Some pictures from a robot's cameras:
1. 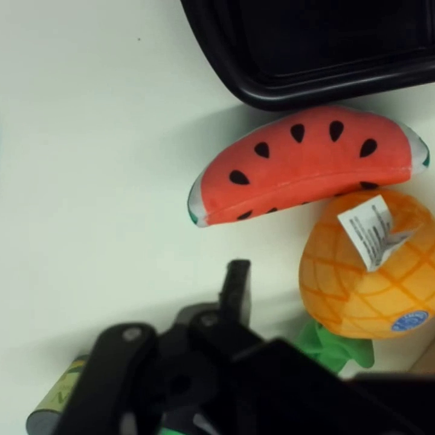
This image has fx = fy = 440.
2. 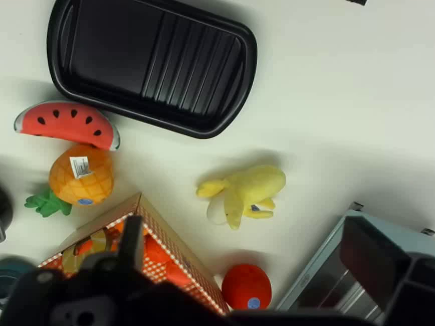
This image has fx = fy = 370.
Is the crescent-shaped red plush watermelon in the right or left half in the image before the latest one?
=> Right.
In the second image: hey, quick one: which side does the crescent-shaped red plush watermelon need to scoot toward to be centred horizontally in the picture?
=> Right.
